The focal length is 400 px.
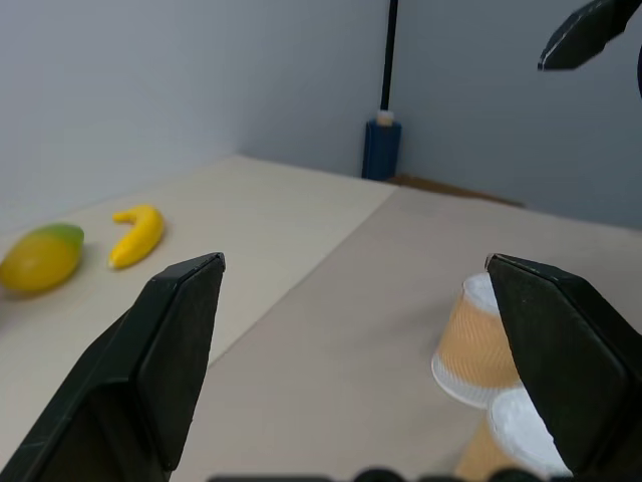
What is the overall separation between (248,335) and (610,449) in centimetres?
32.0

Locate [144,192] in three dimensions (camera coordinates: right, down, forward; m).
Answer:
(-0.305, -0.083, 0.686)

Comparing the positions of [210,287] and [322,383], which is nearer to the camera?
[210,287]

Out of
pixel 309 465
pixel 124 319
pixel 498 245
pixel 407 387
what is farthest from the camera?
pixel 498 245

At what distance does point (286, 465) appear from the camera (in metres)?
0.245

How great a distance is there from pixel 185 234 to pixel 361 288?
258mm

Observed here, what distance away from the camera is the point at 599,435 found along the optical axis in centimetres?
6.4

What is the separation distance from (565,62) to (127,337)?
0.252 m

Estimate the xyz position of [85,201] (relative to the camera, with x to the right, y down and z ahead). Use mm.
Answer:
(-366, -60, 613)

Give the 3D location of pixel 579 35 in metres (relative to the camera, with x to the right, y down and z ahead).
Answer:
(0.138, -0.109, 0.210)

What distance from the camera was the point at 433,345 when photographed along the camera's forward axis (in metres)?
0.351

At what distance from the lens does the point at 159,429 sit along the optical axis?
0.065m

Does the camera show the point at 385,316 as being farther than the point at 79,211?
No

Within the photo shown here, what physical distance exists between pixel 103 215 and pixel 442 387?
1.736 ft

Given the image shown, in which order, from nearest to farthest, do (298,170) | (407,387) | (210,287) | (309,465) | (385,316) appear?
(210,287)
(309,465)
(407,387)
(385,316)
(298,170)

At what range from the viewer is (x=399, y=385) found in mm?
307

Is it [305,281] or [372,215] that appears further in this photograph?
[372,215]

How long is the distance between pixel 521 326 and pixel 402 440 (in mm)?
209

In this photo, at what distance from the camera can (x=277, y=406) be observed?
11.30 inches

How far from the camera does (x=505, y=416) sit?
186 millimetres

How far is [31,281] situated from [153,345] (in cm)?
41.4

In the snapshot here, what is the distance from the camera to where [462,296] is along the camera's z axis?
0.973ft

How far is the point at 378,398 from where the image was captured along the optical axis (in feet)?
0.969
